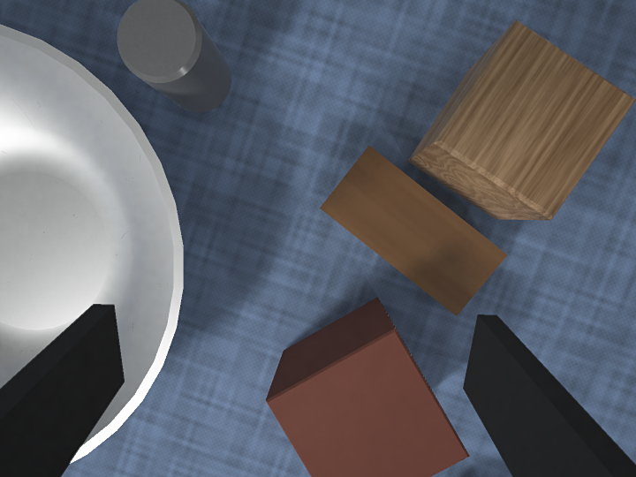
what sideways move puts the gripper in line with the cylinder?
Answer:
Left: 3.7 centimetres.
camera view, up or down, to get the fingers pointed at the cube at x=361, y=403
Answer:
Down.
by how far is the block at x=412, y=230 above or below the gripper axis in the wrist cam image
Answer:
Up: 1.3 centimetres.
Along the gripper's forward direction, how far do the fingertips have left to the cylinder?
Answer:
4.8 centimetres.
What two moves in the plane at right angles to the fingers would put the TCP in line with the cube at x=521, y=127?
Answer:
Right: 6.3 centimetres, then up: 4.9 centimetres.
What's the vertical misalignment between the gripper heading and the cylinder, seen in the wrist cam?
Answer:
Up: 6.9 centimetres.
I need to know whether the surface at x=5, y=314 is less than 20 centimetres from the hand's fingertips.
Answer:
Yes.
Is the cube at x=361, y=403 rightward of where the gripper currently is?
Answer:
Yes.
